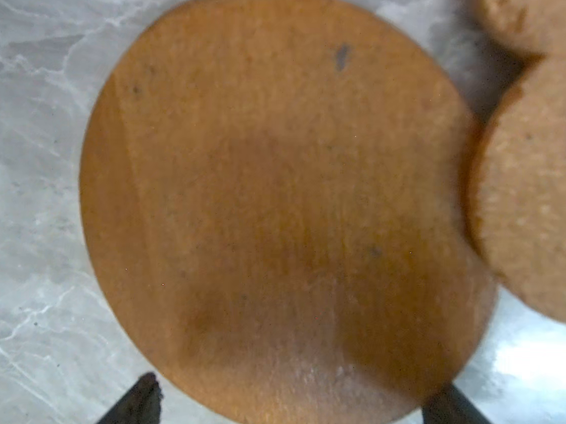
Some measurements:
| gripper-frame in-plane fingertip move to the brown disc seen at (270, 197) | Left by 0.4 cm, then up by 5.2 cm. |
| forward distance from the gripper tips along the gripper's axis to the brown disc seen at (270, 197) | 1.2 cm. |
